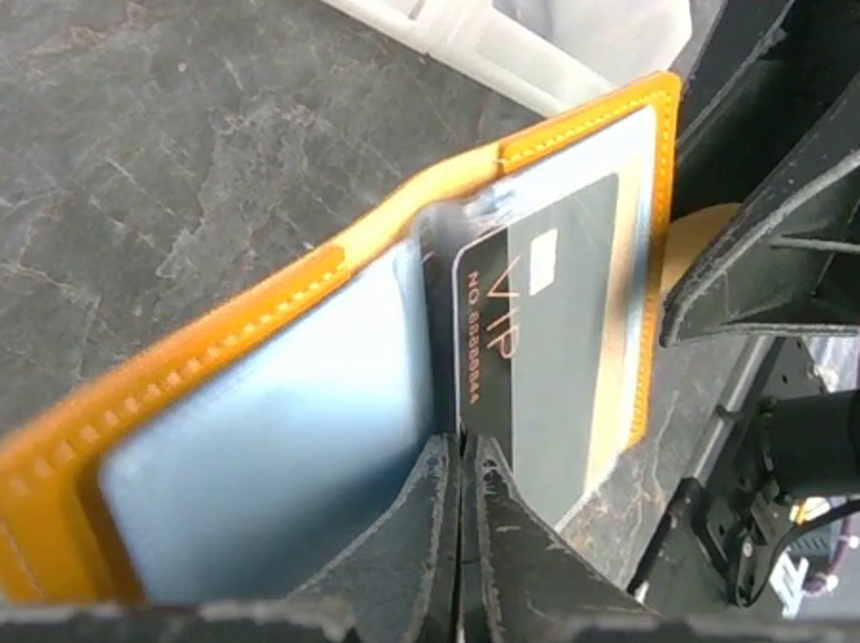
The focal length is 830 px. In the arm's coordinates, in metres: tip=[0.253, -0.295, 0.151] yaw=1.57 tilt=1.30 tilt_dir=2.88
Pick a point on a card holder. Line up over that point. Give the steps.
Card holder: at (39, 523)
Spot straight below the gripper: (151, 521)
Error right in the image ≈ -0.072 m
Error up in the image ≈ -0.018 m
Image right, in the arm's axes = (cos(yaw), sin(yaw)) = (cos(1.57), sin(1.57)) = (0.001, 1.000)
Image up, in the arm's axes = (-sin(yaw), cos(yaw)) = (-1.000, 0.001)
Move = error right · image right + error up · image up = -0.072 · (0.001, 1.000) + (-0.018) · (-1.000, 0.001) = (0.018, -0.072) m
New position = tip + move = (0.253, -0.295) + (0.018, -0.072) = (0.271, -0.367) m
Length of the move = √(0.018² + (-0.072)²) = 0.074 m
Lined up to begin with (within 0.02 m)? 0.074 ≥ 0.02, so no
